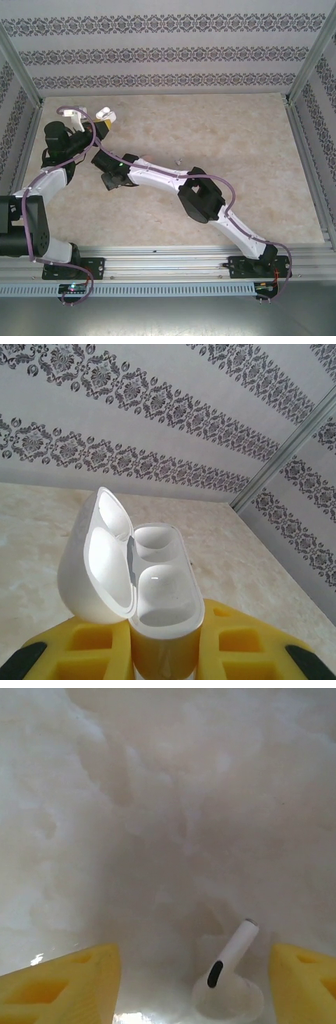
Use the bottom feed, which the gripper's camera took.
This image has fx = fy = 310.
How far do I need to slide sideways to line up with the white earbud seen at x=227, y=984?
right 0.4 in
